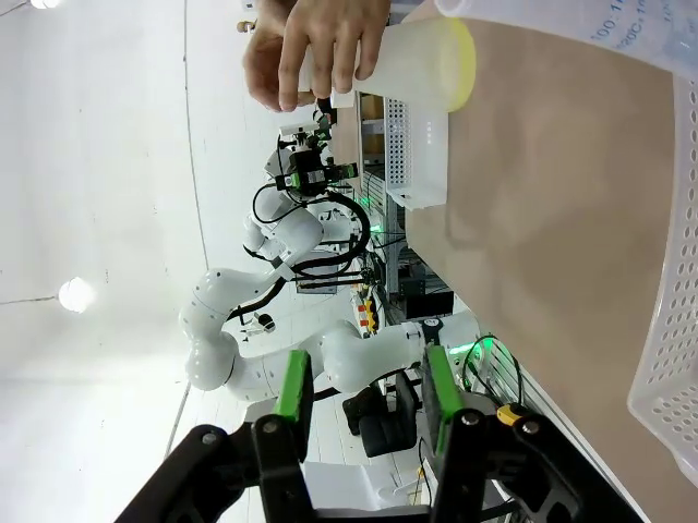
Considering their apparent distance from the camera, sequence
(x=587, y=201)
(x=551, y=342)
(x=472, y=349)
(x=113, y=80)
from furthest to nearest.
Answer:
(x=113, y=80), (x=472, y=349), (x=551, y=342), (x=587, y=201)

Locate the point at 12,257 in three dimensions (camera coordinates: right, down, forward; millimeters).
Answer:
(-4056, -117, 3520)

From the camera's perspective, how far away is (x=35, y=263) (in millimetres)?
3666

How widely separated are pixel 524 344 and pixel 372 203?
1.691 meters

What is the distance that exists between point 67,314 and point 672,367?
205.92 inches

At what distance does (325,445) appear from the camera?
8.483ft

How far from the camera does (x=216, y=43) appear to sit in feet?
11.183

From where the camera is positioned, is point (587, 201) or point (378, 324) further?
point (378, 324)

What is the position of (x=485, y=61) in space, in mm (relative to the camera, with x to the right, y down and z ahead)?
(202, -308, 516)

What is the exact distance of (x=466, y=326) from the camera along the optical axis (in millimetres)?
941

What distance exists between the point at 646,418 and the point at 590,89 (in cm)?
30.8

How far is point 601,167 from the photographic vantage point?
1.079ft

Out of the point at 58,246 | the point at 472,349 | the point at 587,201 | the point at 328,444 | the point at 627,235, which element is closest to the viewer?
the point at 627,235

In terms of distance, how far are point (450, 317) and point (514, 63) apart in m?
0.665

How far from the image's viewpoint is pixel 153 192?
3.815m

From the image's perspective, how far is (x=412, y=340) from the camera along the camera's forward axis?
91.6 cm

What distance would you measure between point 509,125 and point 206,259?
13.604ft

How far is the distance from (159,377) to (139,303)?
1.268 m

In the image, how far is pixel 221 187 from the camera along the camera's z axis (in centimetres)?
396.5

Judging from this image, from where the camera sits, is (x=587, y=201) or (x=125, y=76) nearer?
(x=587, y=201)

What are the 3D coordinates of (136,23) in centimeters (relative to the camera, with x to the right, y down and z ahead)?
(-222.4, -253.8, 314.4)

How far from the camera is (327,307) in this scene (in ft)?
12.106

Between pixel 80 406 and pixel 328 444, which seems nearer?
pixel 328 444
